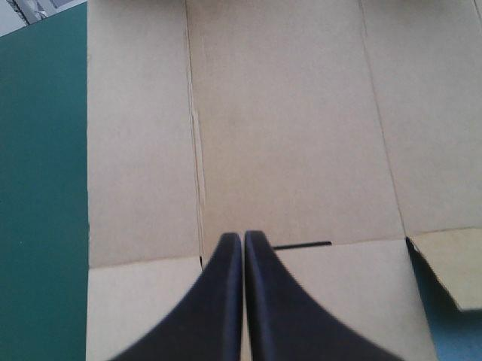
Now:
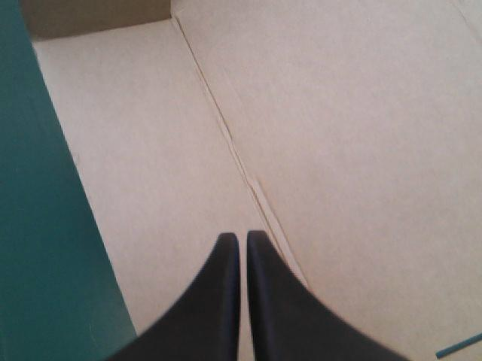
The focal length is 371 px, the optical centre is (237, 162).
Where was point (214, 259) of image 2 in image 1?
on the gripper
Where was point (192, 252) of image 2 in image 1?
hidden
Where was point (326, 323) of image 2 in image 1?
on the gripper
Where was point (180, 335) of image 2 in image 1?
on the gripper
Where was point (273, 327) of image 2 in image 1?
on the gripper
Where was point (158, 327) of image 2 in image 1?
on the gripper
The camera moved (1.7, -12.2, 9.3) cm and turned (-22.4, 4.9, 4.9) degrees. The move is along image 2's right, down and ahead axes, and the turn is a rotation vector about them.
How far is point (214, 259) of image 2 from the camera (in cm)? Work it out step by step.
Same point in image 1: it moves with the camera, so can't triangulate
Estimated depth ≈ 9.8 cm
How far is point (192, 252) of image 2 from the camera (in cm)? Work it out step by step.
Same point in image 1: hidden, so can't triangulate
Estimated depth ≈ 26.3 cm
